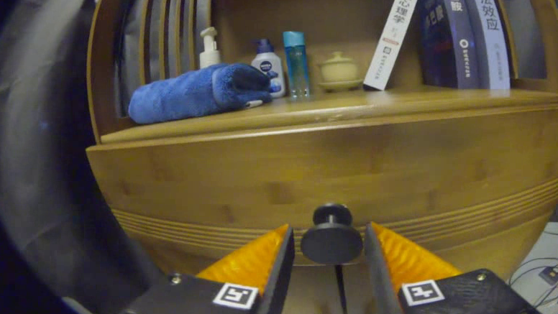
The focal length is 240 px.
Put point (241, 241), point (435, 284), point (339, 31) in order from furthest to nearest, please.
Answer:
point (339, 31), point (241, 241), point (435, 284)

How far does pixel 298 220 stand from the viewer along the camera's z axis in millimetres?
184

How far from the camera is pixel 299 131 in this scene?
15.8 centimetres

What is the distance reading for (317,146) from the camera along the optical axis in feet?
0.522

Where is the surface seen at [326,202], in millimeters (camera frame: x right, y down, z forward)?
(35, 40, 173)

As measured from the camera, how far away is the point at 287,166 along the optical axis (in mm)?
169

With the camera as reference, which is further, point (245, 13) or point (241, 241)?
point (245, 13)

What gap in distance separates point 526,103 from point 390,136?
14.6 centimetres

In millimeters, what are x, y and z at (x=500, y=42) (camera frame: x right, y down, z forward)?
(261, -160, 155)

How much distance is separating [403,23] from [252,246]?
0.360 meters

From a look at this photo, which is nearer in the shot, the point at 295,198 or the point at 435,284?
the point at 435,284

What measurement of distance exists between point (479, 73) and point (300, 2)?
416 millimetres

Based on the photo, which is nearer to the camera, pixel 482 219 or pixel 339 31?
pixel 482 219

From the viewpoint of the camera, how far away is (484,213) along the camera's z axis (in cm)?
14.5

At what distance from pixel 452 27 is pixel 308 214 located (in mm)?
314

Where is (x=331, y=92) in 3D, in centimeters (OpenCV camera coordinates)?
(9.0, -13.1, 39.2)

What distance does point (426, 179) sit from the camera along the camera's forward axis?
15.1cm

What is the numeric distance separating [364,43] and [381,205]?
426 mm

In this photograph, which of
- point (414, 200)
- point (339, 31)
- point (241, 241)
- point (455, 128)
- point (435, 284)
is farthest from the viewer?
point (339, 31)

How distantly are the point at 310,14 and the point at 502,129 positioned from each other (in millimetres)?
471

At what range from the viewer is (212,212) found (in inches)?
7.94

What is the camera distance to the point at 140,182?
21.6 centimetres

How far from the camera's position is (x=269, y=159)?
0.559 ft
